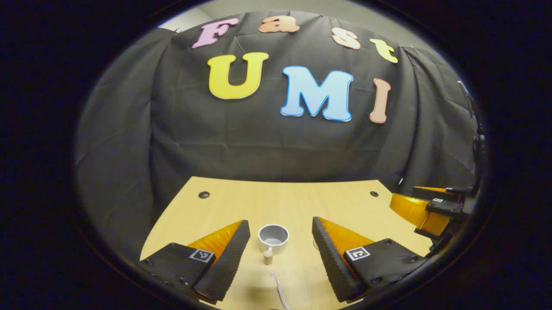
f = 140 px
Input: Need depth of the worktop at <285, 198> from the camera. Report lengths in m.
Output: It's roughly 0.609 meters from the lens.
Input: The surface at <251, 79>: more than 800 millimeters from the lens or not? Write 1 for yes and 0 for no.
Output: 0
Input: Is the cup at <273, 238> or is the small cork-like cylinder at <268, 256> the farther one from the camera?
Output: The cup, by depth.
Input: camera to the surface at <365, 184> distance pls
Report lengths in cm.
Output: It's about 71.4 centimeters away.
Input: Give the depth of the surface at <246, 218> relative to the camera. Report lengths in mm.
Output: 478 millimeters from the camera.
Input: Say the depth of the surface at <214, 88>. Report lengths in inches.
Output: Roughly 23.3 inches.
